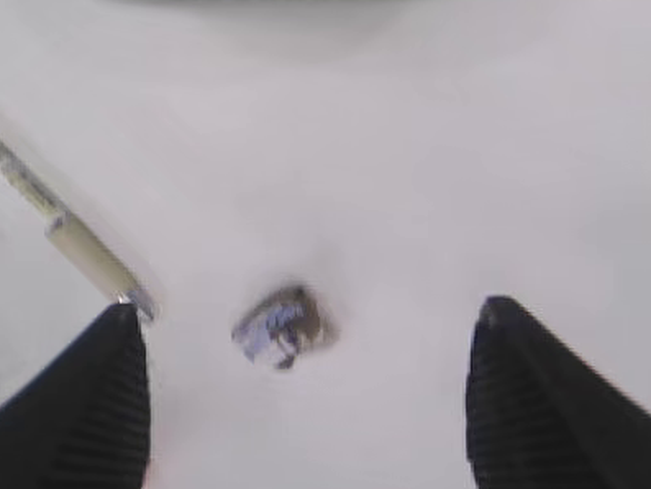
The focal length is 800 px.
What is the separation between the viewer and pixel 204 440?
338mm

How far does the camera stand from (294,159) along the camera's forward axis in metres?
0.316

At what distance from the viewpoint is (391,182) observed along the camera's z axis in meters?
0.317

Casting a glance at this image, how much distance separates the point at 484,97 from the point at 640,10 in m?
0.067

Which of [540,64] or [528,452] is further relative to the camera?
[540,64]

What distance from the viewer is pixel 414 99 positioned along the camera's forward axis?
31.1 centimetres

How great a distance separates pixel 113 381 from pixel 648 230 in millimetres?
264

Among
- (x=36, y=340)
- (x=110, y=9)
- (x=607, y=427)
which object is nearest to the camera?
(x=607, y=427)

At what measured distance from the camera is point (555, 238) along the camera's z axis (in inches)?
12.55

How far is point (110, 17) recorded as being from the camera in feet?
1.010

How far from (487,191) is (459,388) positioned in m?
0.079

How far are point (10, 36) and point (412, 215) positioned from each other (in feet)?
0.570

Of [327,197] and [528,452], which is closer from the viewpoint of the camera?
[528,452]

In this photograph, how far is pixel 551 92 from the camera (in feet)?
1.014

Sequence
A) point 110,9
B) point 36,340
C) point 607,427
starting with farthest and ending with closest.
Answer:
point 36,340 → point 110,9 → point 607,427

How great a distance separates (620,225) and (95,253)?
205 mm

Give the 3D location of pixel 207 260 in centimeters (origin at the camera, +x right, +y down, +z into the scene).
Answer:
(-4.7, 0.6, 32.4)

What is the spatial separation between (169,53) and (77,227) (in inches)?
3.05

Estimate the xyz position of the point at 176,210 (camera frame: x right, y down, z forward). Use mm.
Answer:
(-60, -13, 320)

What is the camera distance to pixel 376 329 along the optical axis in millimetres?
327

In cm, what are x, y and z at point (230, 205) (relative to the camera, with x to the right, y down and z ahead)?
(-3.8, -1.5, 32.0)

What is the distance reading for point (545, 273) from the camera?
1.054ft

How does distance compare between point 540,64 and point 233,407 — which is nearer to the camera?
point 540,64
